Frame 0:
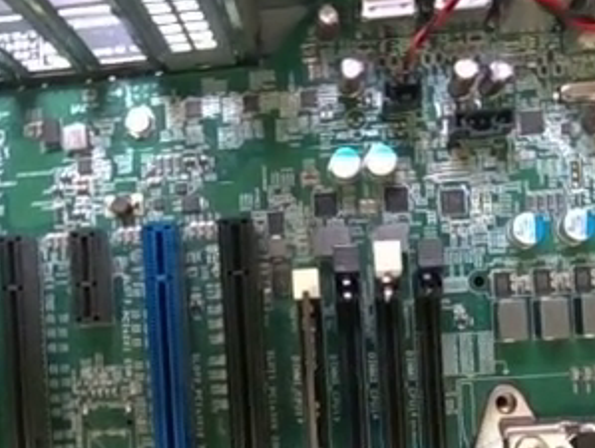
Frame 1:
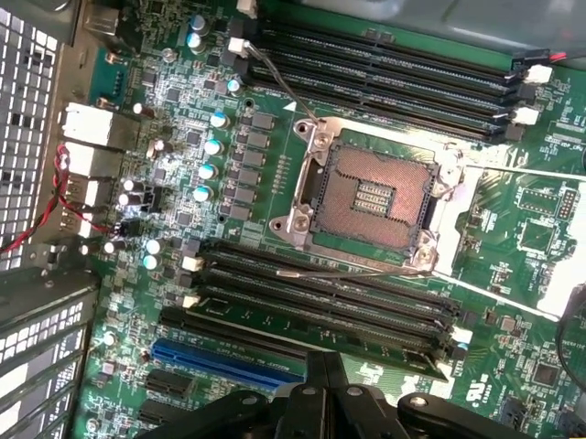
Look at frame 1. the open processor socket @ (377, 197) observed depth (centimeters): 20.0
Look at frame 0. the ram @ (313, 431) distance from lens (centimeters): 20.3
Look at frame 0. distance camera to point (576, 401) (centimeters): 20.5
